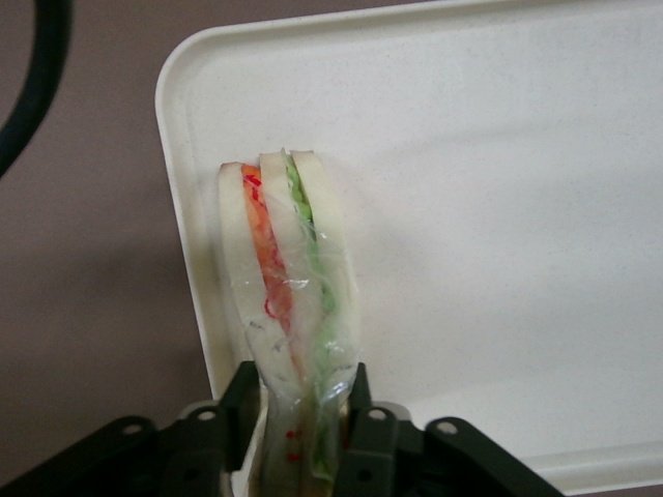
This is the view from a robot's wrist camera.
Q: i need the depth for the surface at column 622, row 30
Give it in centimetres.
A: 19.5cm
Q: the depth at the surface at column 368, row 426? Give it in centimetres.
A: 11.1cm
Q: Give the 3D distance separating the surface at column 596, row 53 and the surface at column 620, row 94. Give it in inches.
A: 0.9in
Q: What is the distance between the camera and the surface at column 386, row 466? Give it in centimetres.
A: 8.8cm
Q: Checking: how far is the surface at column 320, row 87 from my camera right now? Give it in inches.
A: 7.6in
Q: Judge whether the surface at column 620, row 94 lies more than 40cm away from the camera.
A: No
